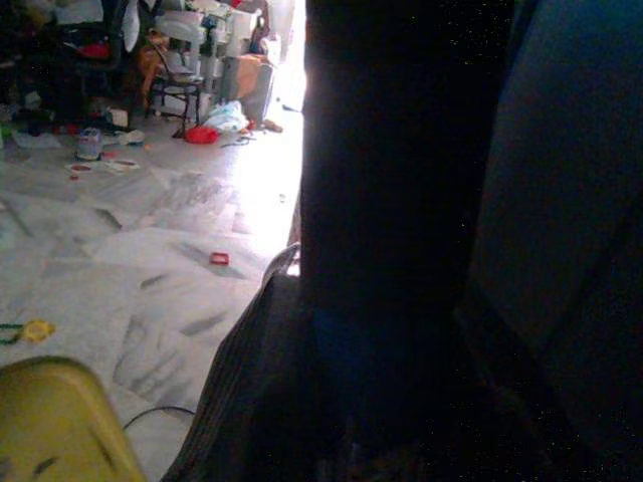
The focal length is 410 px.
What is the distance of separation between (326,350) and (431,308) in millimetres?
18

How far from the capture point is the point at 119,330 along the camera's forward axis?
1156mm

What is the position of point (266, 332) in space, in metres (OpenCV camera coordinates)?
(-0.008, 0.015, 0.063)

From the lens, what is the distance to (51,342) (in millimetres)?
1071

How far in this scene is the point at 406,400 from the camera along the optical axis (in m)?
0.065

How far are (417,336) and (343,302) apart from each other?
0.042ft

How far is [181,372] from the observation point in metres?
1.072

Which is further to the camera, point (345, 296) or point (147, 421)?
point (147, 421)

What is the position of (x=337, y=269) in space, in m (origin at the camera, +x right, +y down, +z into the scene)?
(0.002, 0.005, 0.064)

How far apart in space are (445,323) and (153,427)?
1.035 metres

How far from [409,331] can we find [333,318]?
0.012 metres

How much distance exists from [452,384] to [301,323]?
0.082ft

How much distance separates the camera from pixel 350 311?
65 millimetres

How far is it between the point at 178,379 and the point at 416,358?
3.654 ft

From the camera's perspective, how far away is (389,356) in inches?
2.53

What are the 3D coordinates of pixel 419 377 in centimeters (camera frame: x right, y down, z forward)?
(1.5, 2.2, 6.5)

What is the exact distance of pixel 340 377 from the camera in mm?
64

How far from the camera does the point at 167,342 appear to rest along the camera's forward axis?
1.150 metres

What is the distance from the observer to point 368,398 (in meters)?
0.065
